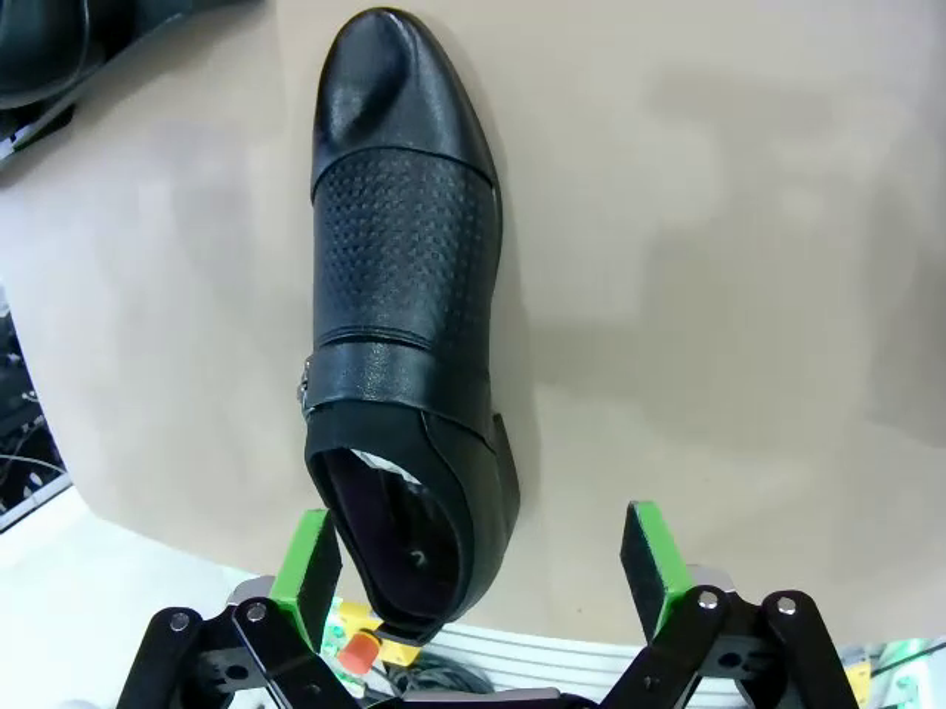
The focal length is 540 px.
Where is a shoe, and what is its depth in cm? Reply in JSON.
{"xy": [408, 457], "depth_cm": 18.6}
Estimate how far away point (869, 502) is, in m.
0.216
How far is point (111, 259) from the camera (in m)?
0.339
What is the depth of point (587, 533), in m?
0.282
